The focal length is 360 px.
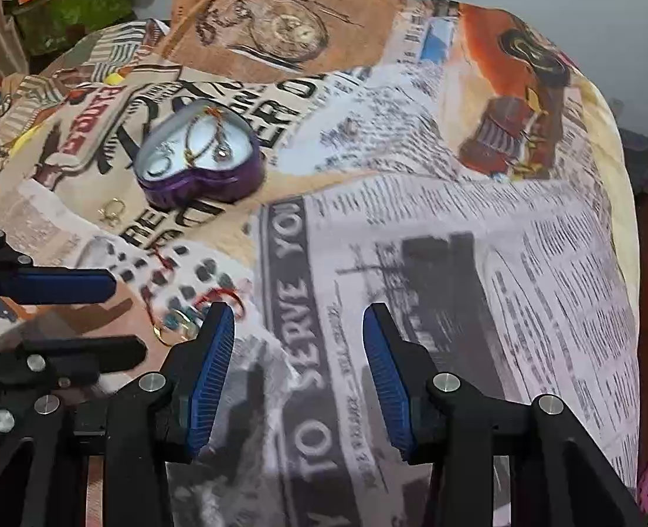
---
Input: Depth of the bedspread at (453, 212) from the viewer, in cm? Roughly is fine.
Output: I'd say 24 centimetres.
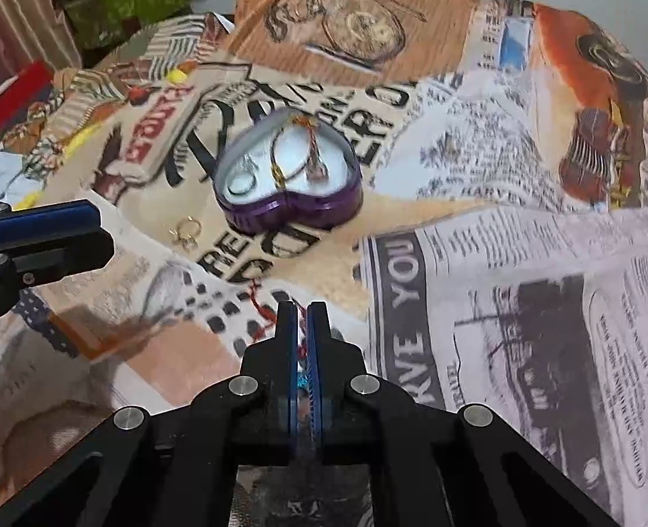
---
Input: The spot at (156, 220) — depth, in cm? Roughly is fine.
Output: I'd say 26 centimetres.
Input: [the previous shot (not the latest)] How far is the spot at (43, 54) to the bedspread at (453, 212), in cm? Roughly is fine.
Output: Close to 187 centimetres.
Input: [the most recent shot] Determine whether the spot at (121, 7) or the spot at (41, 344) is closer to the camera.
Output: The spot at (41, 344), it seems.
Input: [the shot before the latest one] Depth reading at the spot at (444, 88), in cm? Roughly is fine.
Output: Looks like 38 centimetres.
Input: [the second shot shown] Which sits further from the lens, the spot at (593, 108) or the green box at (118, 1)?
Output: Looks like the green box at (118, 1).
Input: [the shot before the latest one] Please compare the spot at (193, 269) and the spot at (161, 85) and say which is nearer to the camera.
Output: I'd say the spot at (193, 269).
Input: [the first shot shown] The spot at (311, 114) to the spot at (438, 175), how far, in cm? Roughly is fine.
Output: Around 14 centimetres.
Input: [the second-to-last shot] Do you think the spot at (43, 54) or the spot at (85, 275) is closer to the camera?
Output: the spot at (85, 275)
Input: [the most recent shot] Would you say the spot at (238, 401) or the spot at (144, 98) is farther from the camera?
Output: Probably the spot at (144, 98).
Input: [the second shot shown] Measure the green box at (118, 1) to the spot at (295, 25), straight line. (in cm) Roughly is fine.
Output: 117 centimetres
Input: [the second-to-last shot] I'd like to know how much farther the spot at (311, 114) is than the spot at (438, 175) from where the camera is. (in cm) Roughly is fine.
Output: by 6 centimetres
